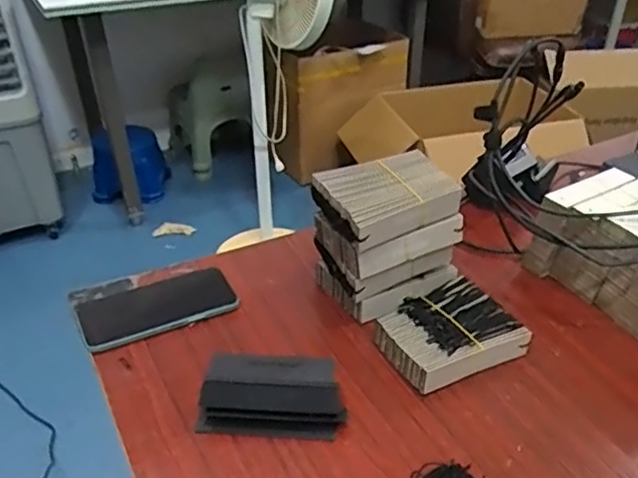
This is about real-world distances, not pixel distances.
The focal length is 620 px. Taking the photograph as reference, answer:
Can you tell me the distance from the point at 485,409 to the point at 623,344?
193 millimetres

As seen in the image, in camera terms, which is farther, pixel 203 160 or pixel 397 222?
pixel 203 160

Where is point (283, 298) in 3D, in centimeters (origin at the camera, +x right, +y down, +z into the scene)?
(-4.1, 7.0, 72.6)

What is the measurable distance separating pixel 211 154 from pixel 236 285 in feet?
5.989

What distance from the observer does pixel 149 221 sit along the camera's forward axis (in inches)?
89.59

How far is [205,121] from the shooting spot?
2.324 metres

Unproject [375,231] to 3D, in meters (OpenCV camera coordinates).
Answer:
(0.056, -0.007, 0.604)

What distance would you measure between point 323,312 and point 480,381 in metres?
0.201

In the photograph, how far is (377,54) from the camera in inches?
85.92

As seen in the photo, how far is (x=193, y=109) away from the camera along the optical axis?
2.298 m

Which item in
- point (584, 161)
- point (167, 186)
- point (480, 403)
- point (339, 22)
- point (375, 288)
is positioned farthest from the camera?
point (339, 22)

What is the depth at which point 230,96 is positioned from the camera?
2269mm

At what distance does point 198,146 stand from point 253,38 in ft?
2.674

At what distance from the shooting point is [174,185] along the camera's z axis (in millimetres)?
2445

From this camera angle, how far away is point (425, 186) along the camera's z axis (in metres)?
0.641

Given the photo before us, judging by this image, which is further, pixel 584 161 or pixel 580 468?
pixel 584 161

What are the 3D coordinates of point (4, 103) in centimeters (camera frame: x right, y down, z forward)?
(-98.3, -42.1, 202.8)

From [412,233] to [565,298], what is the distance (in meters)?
0.223

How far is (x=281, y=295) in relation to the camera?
28.61 inches

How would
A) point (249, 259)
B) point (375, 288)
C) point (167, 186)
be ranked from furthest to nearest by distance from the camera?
point (167, 186), point (249, 259), point (375, 288)

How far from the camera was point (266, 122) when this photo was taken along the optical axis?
5.588ft

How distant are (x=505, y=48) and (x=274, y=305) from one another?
2040 mm

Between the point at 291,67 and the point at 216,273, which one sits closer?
the point at 216,273
